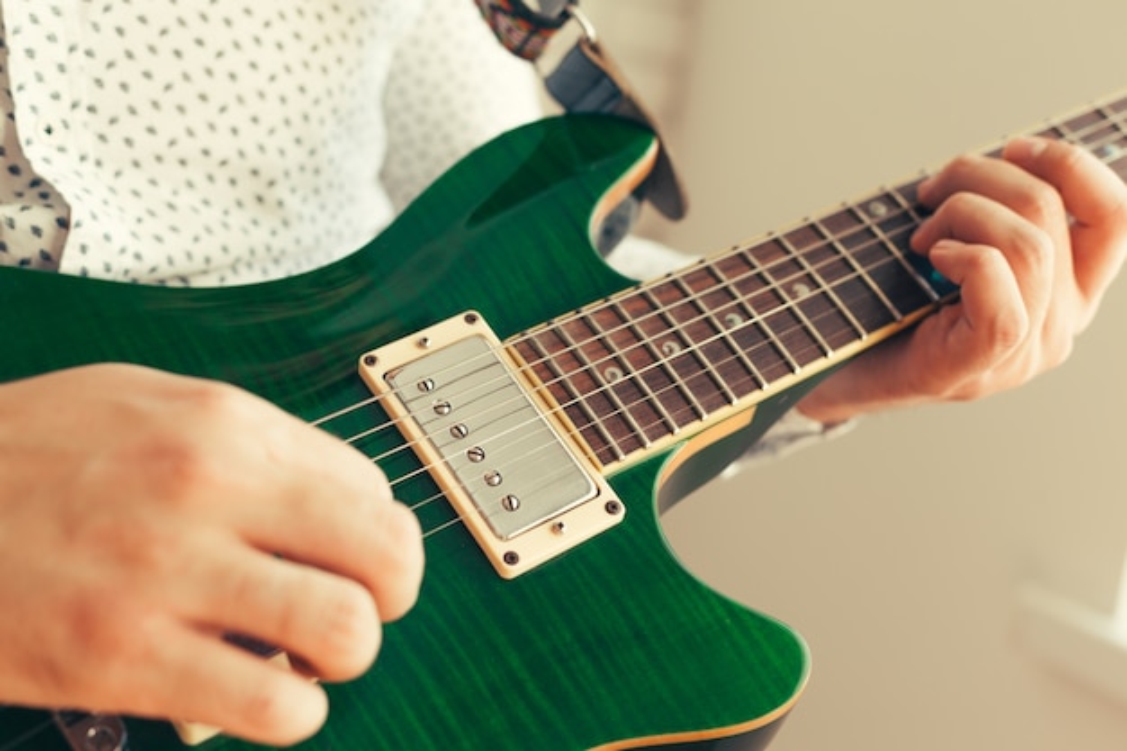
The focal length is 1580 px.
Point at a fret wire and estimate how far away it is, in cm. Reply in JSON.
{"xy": [658, 357], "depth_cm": 54.0}
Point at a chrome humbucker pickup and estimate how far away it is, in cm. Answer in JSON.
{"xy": [492, 442], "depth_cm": 50.1}
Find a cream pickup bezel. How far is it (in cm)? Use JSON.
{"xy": [465, 506], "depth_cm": 48.6}
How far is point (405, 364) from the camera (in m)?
0.518
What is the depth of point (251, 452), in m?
0.398
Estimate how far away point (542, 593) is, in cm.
48.0
